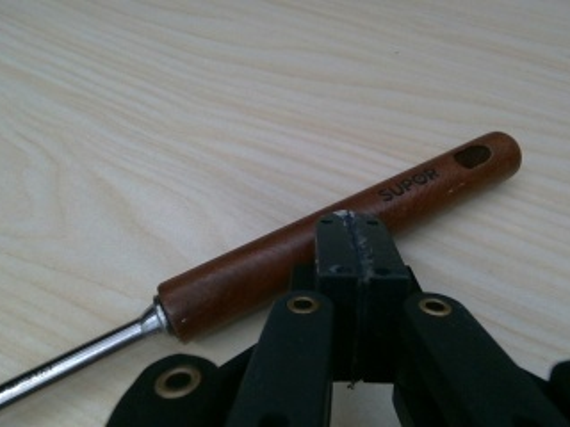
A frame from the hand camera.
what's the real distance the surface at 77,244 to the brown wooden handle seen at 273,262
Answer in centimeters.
7.0 cm.
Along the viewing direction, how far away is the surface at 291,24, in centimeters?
20.1 cm.
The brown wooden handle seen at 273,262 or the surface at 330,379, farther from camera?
The brown wooden handle seen at 273,262.
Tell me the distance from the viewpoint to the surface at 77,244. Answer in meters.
0.129 m.
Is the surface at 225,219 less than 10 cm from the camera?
No.
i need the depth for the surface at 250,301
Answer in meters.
0.106 m.
